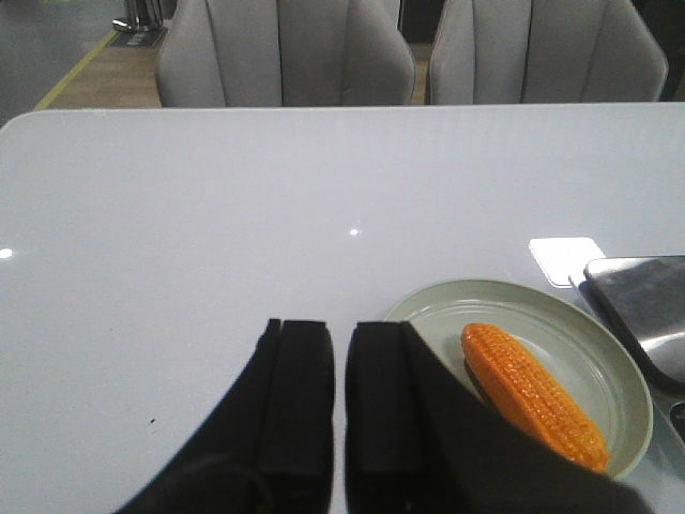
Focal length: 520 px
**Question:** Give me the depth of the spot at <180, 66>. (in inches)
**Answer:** It's 37.6 inches away.

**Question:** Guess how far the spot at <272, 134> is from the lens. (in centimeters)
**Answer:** Roughly 76.4 centimeters.

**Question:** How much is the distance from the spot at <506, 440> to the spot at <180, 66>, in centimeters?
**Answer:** They're about 99.4 centimeters apart.

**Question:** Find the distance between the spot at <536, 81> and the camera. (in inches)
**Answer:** Roughly 45.7 inches from the viewpoint.

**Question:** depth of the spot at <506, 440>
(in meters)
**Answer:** It's 0.071 meters away.

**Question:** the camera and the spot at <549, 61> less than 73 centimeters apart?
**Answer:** no

